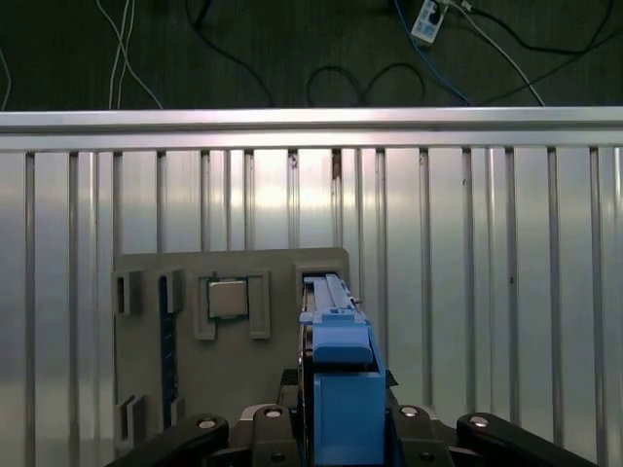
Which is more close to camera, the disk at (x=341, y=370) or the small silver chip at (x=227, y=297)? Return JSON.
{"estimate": "disk"}
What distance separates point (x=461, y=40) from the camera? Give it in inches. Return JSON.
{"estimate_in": 47.8}
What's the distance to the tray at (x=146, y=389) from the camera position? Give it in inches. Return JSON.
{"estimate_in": 13.3}
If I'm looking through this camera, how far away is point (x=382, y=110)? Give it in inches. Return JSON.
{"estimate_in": 13.9}
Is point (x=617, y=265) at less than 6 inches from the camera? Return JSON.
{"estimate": false}
